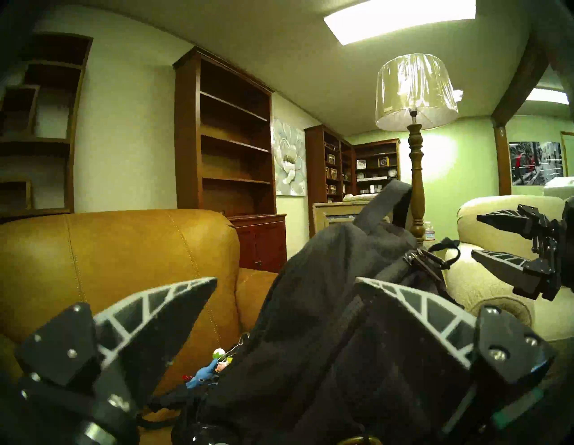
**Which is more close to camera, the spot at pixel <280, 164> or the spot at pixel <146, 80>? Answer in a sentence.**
The spot at pixel <146, 80> is closest.

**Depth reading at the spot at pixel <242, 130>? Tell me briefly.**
224 centimetres from the camera.

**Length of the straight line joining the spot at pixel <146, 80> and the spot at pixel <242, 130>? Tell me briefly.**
Roughly 102 centimetres in a straight line.

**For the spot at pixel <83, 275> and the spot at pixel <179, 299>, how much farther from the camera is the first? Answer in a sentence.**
The gap is 32 centimetres.

